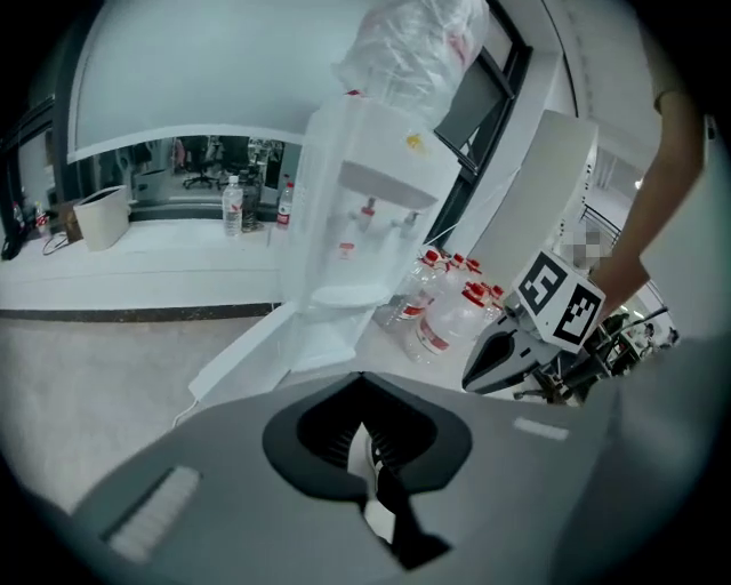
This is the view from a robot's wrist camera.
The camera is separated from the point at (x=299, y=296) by 39.6 centimeters.
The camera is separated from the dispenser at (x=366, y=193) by 29.2 centimeters.
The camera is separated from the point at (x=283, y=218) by 71.5 centimeters.
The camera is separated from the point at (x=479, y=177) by 103.8 centimeters.
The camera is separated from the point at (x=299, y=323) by 48.0 centimeters.
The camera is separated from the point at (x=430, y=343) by 77.3 centimeters.
